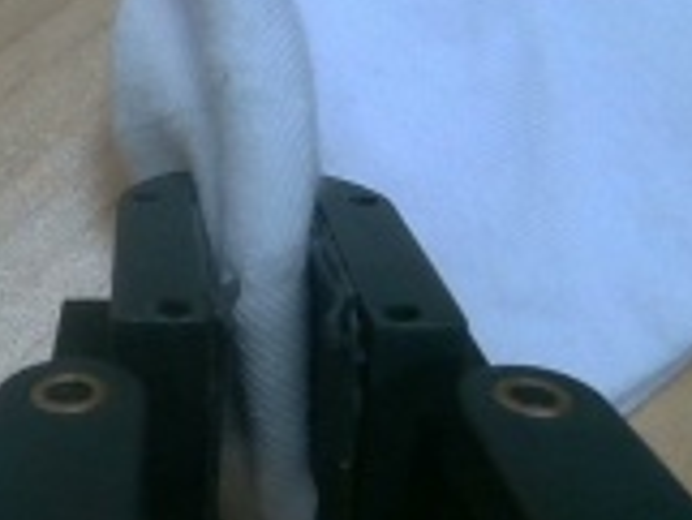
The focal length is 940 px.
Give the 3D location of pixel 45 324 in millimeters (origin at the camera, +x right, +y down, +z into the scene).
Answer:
(-36, 8, 108)

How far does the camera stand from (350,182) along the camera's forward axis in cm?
10.3

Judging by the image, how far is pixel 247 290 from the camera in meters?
0.091

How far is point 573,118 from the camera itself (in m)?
0.128

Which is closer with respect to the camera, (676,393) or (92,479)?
(92,479)

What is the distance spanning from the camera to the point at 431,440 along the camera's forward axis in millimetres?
81

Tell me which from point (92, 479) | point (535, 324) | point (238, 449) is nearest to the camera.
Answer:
point (92, 479)

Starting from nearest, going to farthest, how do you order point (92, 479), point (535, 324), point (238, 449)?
point (92, 479)
point (238, 449)
point (535, 324)

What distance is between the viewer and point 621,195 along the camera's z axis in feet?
0.408

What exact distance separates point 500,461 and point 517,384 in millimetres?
11

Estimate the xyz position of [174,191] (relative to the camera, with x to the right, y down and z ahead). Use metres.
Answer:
(-0.019, -0.007, 0.098)

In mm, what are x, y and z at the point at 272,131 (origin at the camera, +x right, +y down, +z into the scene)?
(-8, -13, 95)

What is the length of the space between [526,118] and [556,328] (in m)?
0.029

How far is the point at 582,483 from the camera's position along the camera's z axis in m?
0.067

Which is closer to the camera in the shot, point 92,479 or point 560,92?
point 92,479

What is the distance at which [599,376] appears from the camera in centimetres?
11.4

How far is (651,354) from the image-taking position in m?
0.118

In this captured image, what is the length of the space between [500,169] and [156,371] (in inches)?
2.32

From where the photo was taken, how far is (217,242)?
0.094 meters

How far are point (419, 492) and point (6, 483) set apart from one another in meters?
0.037

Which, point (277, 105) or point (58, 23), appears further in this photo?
point (58, 23)

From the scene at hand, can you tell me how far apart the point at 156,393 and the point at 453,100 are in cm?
6.3
